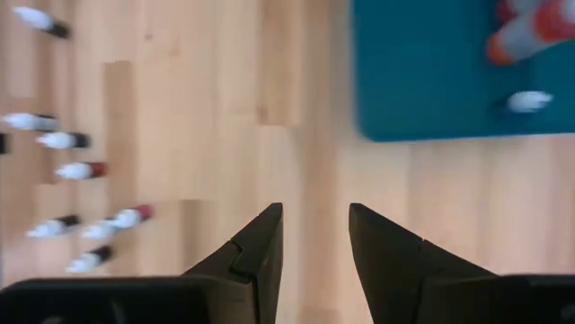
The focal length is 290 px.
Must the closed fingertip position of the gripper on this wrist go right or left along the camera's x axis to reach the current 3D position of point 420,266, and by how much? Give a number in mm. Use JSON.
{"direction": "right", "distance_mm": 17}

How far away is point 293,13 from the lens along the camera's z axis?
297mm

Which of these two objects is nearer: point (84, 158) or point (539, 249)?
point (539, 249)

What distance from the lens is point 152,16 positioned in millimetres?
314

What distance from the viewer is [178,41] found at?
1.024 ft

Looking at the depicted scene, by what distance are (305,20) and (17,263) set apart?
1.428ft

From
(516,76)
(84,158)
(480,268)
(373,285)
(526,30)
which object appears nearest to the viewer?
(480,268)

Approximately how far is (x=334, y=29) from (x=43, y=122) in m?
0.328

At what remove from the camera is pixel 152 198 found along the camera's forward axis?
32.3 centimetres

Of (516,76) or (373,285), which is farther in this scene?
(516,76)

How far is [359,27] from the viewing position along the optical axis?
0.290m

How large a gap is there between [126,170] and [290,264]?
0.210 m

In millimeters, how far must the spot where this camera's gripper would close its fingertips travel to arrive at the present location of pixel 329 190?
195

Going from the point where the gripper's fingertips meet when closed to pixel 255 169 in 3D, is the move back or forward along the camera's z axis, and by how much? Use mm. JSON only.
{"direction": "forward", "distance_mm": 199}

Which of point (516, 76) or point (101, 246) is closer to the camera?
point (516, 76)

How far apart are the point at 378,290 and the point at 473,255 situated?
0.880ft

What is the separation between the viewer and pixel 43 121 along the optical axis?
315 mm

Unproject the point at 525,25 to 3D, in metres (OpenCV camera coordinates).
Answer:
(0.186, -0.108, 0.226)

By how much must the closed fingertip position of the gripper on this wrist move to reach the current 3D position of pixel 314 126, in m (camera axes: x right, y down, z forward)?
(0.017, -0.056, 0.191)

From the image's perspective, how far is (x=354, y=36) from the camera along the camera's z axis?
291 millimetres

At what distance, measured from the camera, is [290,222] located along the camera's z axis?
12.07 inches

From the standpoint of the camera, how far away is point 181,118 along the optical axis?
1.035 ft

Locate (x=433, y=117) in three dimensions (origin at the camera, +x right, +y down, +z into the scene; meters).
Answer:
(0.144, -0.045, 0.287)

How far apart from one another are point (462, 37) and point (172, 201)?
34.1 centimetres

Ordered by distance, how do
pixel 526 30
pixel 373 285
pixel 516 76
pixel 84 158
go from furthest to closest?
1. pixel 84 158
2. pixel 516 76
3. pixel 526 30
4. pixel 373 285

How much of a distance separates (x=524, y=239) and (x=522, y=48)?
0.589ft

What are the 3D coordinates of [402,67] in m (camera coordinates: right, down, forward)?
(0.114, -0.095, 0.287)
